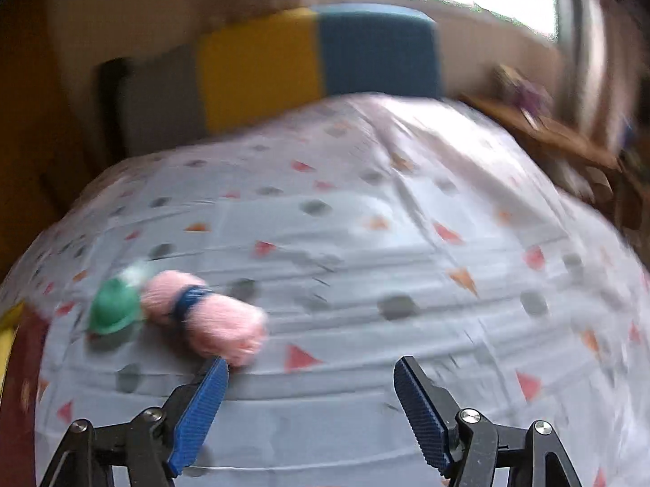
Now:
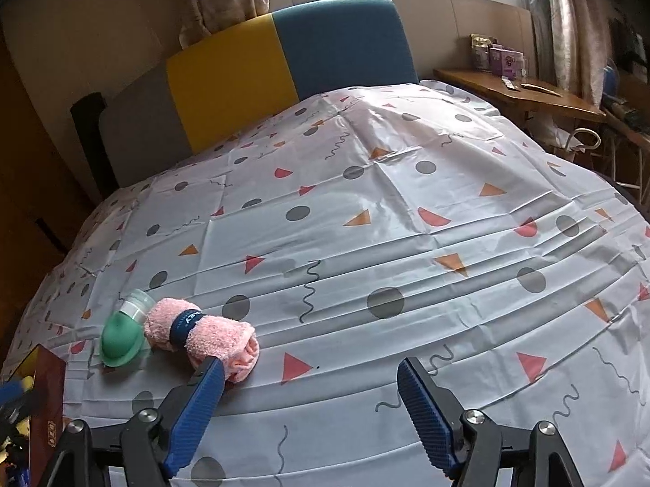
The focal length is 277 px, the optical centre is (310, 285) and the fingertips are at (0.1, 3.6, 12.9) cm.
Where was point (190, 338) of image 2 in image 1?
[190, 314]
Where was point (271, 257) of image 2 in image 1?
[283, 246]
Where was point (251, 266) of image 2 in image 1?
[263, 252]
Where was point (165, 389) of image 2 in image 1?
[155, 365]
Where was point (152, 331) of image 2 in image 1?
[149, 302]
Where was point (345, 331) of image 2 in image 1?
[353, 329]
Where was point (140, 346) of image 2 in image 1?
[134, 316]
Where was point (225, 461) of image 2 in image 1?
[217, 448]
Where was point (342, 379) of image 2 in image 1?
[347, 376]
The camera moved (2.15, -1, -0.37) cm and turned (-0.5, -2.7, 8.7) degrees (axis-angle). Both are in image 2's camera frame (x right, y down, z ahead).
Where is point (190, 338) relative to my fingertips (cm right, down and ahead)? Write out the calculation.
Same point in image 1: (190, 314)
Lens distortion: too large to triangulate
Depth by eye ~ 20.5 cm
Right of the camera ~ -9.7 cm
Down from the camera ~ 4.3 cm
Offset = (right, down, depth) - fingertips = (-9.7, 4.3, 20.5) - (0.1, 3.6, 12.9) = (-9.8, 0.7, 7.6) cm
Would closing now pinch that exact spot? no
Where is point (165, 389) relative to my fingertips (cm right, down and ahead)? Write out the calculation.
Same point in image 1: (155, 365)
Lens distortion: too large to triangulate
Depth by eye ~ 21.8 cm
Right of the camera ~ -13.5 cm
Down from the camera ~ 9.7 cm
Offset = (right, down, depth) - fingertips = (-13.5, 9.7, 21.8) - (0.1, 3.6, 12.9) = (-13.6, 6.1, 8.9) cm
Would closing now pinch that exact spot? no
